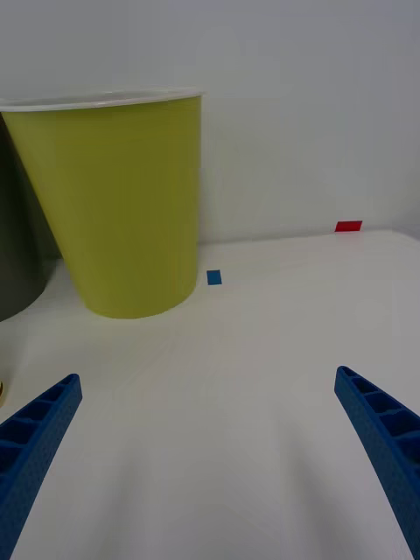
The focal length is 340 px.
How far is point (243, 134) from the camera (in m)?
0.480
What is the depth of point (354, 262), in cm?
49.8
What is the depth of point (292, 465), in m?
0.251
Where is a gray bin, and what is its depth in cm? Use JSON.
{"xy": [17, 254], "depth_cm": 40.4}
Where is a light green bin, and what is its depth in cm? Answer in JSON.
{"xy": [122, 201], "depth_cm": 32.3}
